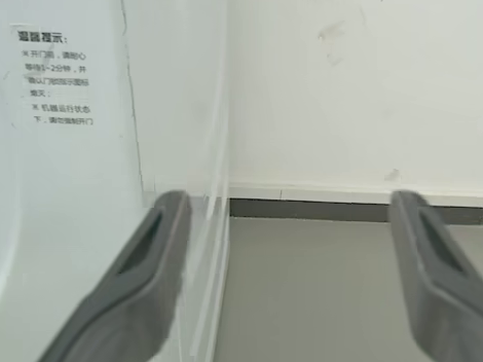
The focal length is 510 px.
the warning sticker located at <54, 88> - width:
33 mm
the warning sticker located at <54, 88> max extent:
49 mm
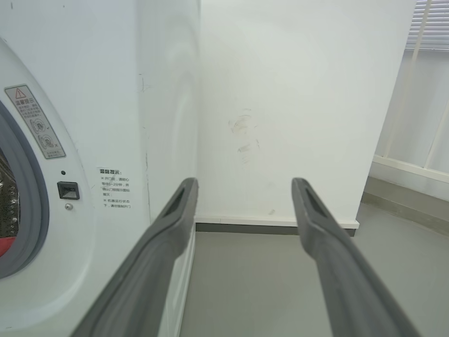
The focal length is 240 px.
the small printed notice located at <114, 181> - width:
34 mm
